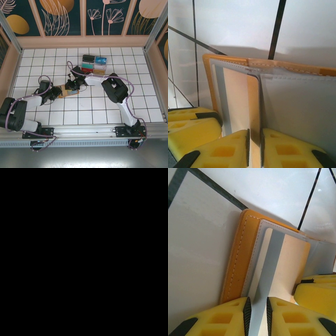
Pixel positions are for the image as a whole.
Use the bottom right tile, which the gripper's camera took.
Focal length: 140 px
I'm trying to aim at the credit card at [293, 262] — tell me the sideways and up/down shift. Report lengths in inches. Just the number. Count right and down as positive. [1.1, -0.6]
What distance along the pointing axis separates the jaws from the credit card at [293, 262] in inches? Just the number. 1.1
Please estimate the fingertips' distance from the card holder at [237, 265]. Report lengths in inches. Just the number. 1.2
